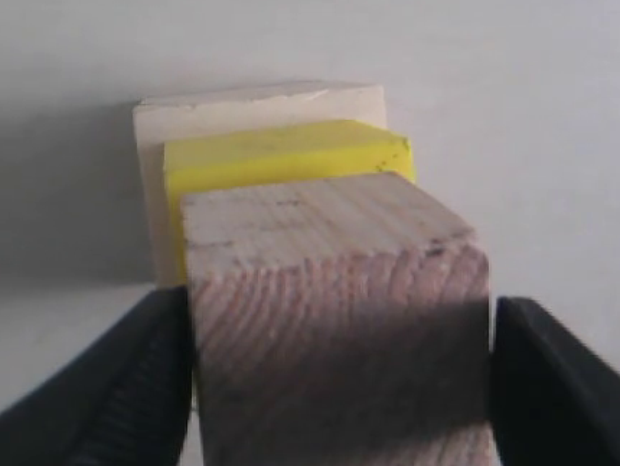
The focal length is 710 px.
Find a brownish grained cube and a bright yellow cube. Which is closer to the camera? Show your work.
Brownish grained cube: at (339, 290), depth ~ 10.5 cm
Bright yellow cube: at (323, 149), depth ~ 17.0 cm
Comparison: 10.5 < 17.0
Closer to the camera: brownish grained cube
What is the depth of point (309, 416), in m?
0.079
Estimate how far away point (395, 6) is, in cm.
30.7
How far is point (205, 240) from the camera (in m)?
0.116
